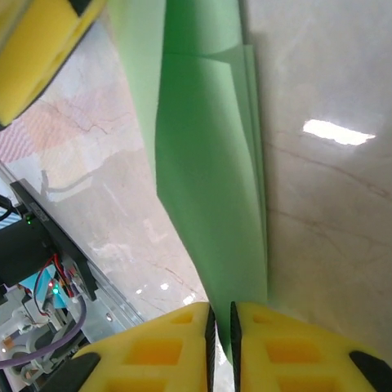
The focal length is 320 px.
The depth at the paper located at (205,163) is 7 centimeters.
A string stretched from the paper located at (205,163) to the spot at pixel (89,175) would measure 12 centimeters.
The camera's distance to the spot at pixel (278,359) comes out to 7 centimeters.
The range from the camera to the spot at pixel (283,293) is 9 centimeters.
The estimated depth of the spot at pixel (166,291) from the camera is 17 centimeters.
